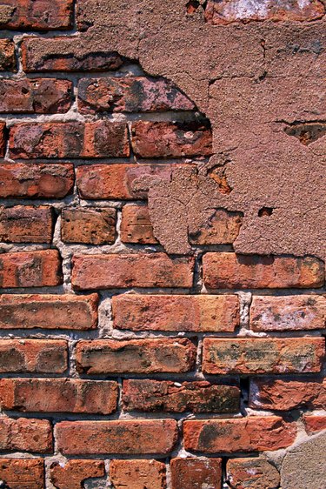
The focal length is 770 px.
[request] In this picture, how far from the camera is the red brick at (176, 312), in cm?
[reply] Maybe 125.4 centimeters.
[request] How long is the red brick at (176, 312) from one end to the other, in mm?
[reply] Approximately 205 millimeters.
